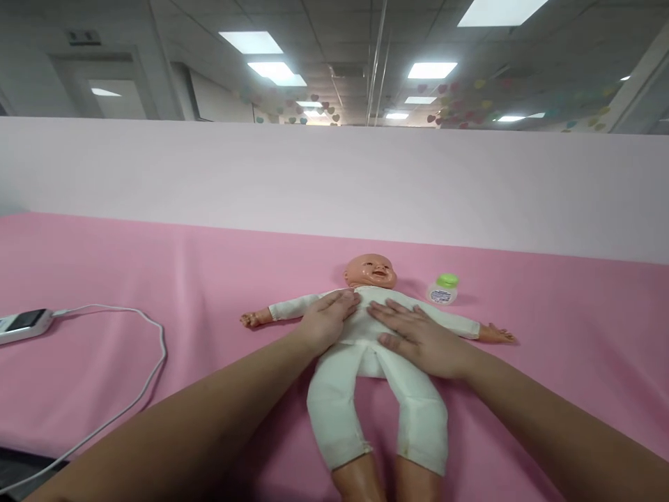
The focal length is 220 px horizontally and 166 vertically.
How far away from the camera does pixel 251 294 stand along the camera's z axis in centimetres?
51.7

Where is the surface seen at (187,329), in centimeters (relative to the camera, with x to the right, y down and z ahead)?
(-27.2, 19.1, 40.4)

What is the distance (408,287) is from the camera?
22.55 inches

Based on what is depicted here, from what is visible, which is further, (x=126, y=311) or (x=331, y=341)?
(x=126, y=311)

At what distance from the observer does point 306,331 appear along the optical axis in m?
0.300

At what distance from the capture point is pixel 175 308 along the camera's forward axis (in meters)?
0.454

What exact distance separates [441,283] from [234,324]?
0.433m

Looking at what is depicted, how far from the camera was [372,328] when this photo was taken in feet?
1.164

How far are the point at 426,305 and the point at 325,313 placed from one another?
0.226 metres

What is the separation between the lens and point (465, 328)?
1.333ft

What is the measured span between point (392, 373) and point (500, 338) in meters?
0.252

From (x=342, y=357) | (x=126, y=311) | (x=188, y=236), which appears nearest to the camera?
(x=342, y=357)

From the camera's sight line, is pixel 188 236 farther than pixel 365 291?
Yes

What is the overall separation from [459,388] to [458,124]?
2285 mm

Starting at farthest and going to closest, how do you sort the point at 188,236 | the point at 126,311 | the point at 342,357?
the point at 188,236 > the point at 126,311 > the point at 342,357

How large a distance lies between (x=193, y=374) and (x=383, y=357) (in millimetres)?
280

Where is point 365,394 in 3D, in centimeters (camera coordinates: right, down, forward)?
(4.3, 26.4, 31.3)

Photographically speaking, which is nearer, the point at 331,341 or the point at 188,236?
the point at 331,341

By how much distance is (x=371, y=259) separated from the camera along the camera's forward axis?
49.4 cm

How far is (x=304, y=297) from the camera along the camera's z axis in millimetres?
454

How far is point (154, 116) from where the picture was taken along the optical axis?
191.7 centimetres

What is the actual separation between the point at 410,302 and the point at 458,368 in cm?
16.8

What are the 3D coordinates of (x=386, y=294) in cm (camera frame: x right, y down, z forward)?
(10.2, 11.5, 44.2)
